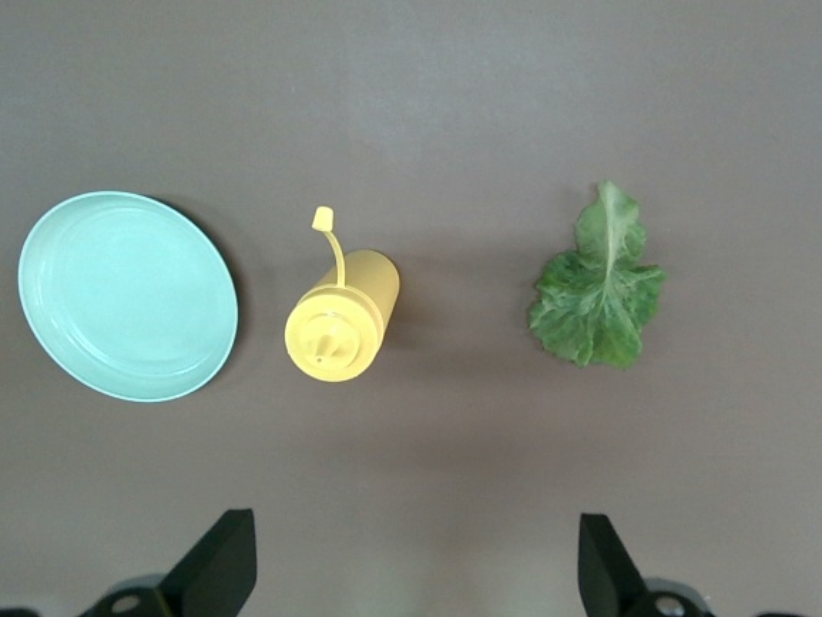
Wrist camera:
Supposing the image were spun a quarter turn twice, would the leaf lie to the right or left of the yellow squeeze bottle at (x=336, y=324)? left
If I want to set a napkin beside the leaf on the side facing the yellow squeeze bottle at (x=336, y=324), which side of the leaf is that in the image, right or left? left
